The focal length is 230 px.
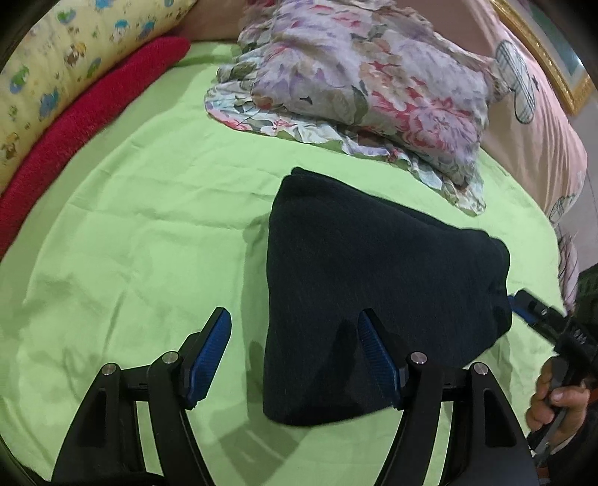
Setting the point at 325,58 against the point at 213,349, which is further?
the point at 325,58

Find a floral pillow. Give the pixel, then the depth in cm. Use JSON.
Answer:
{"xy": [366, 86], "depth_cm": 21.2}

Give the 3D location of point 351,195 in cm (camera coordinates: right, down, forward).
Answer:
(3.6, -3.5, 13.9)

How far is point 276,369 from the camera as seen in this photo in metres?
0.114

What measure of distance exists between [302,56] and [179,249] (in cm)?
25.8

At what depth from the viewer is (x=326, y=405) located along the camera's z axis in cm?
10.7

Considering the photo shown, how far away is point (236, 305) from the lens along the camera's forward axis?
0.158m

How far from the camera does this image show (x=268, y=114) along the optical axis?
245 mm

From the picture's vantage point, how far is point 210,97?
0.231 meters

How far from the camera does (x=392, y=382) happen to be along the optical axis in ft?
0.213

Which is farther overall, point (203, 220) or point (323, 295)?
point (203, 220)

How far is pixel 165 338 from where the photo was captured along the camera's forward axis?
5.27 inches

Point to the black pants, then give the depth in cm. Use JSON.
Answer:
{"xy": [374, 277], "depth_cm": 14.3}

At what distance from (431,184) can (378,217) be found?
209 millimetres

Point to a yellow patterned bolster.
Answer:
(64,52)

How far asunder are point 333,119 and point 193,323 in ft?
0.889

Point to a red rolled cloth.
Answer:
[86, 123]

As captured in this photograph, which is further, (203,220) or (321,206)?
(203,220)

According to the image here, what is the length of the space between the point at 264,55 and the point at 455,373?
0.363m

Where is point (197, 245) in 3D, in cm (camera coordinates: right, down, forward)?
(-7.5, -0.4, 16.7)

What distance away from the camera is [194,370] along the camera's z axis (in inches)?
2.64

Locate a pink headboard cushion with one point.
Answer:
(542,123)

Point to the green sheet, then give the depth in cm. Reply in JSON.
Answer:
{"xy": [142, 239], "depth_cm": 15.5}
